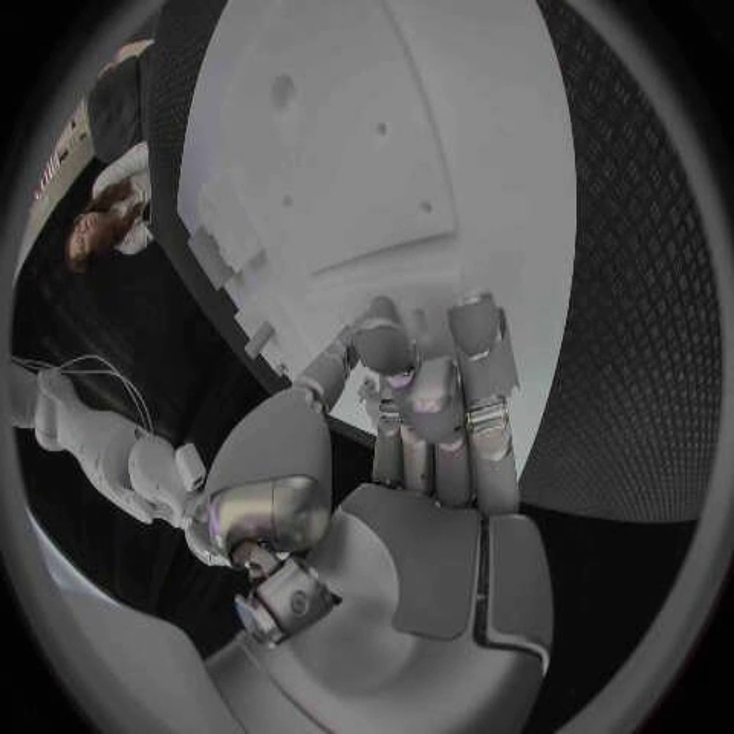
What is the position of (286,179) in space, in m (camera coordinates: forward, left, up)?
(0.095, 0.047, 0.086)

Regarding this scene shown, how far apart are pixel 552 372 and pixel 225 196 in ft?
0.808

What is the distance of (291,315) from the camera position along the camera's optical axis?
0.673 feet

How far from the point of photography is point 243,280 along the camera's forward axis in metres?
0.218

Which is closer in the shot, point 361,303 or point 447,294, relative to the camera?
point 447,294

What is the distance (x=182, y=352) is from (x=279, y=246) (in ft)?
3.696

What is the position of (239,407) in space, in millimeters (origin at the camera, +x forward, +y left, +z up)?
(1145, 811, -201)

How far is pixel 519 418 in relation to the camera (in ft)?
0.415

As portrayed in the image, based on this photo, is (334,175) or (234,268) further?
(234,268)

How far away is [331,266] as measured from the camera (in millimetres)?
133

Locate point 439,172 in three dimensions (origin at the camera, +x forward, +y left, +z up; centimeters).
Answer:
(6.0, -2.6, 5.7)

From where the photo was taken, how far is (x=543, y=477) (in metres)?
0.165

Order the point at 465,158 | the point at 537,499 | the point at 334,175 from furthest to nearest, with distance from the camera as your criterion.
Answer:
the point at 537,499 → the point at 334,175 → the point at 465,158

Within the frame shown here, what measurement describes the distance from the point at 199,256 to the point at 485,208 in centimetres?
25.4

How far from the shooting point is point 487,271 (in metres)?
0.082

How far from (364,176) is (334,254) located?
0.045 m

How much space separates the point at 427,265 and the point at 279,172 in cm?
9.6

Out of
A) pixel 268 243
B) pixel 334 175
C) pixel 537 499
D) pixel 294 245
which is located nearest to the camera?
pixel 334 175

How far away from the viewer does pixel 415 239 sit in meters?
0.085

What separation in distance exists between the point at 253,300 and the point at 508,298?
0.267 metres

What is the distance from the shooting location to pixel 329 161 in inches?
3.03

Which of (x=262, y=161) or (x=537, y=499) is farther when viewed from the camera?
(x=537, y=499)

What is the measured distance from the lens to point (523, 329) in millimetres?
88
